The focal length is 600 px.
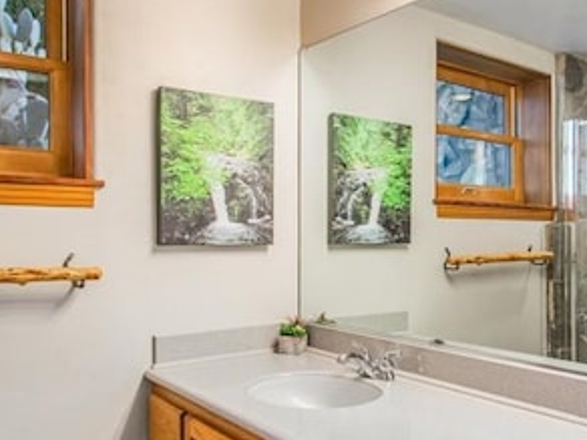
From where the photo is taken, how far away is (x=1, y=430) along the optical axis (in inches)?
71.2

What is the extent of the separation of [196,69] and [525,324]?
53.4 inches

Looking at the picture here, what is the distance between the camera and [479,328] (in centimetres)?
167

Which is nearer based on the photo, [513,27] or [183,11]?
[513,27]

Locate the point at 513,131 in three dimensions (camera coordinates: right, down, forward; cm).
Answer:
(66, -27, 172)

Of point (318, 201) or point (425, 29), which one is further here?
point (318, 201)

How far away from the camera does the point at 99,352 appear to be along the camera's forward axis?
1.93 meters

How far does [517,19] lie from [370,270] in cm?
97

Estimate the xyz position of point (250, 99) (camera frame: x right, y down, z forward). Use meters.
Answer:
(-0.13, -0.42, 2.20)

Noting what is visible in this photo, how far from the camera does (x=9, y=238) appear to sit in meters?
1.83

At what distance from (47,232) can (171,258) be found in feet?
1.20

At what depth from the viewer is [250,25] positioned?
2.24 meters

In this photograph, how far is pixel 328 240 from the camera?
7.33 ft

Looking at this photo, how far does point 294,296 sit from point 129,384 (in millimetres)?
643

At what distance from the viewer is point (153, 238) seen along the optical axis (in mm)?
2024

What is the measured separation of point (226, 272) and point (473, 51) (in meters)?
1.11

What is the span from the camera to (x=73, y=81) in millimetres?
2026

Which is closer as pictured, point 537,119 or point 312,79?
point 537,119

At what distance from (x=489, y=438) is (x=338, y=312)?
1047mm

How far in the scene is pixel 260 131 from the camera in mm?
2192

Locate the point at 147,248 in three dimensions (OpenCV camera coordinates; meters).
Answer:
(-0.45, 0.09, 2.01)
